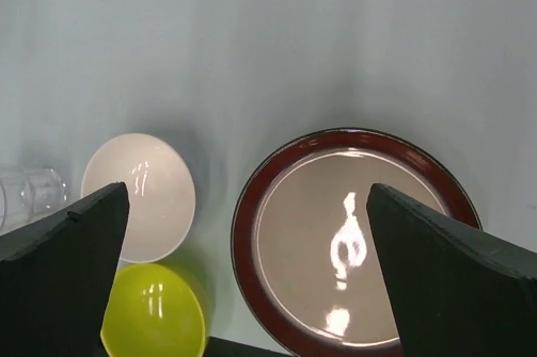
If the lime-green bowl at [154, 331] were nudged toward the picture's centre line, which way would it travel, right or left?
right
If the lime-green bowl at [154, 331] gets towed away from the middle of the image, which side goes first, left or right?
left
